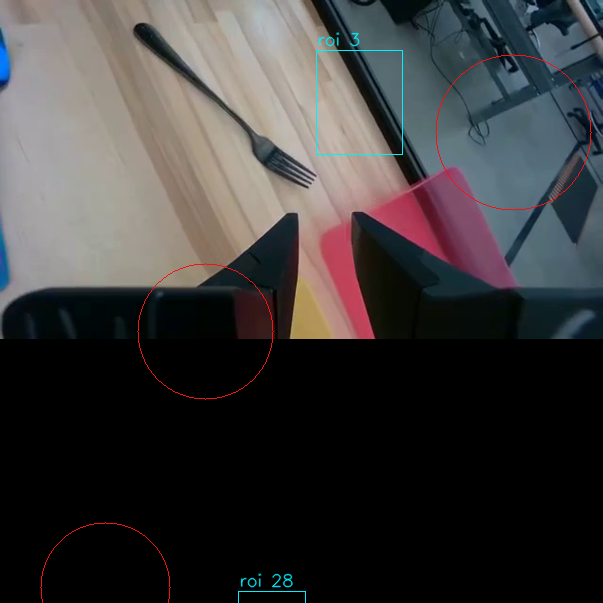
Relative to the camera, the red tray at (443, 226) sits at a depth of 37.7 centimeters.
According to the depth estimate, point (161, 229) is 22.5 centimeters from the camera.
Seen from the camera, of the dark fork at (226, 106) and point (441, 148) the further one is point (441, 148).
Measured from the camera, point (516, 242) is 215.4 centimeters away.
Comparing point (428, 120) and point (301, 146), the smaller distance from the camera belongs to point (301, 146).
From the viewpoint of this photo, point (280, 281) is 6.3 centimeters away.
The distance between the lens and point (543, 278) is 219.2 centimeters.
